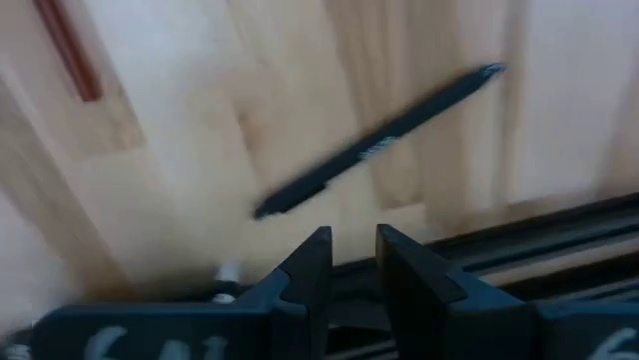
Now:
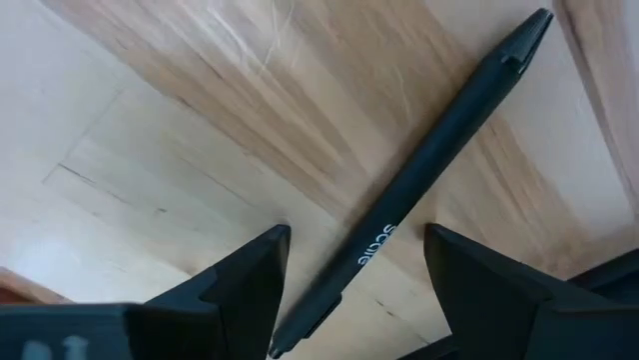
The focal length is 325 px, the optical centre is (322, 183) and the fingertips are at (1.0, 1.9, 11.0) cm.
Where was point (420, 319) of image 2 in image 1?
[361, 232]
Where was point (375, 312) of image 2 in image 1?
[337, 211]
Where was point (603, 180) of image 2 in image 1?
[486, 178]
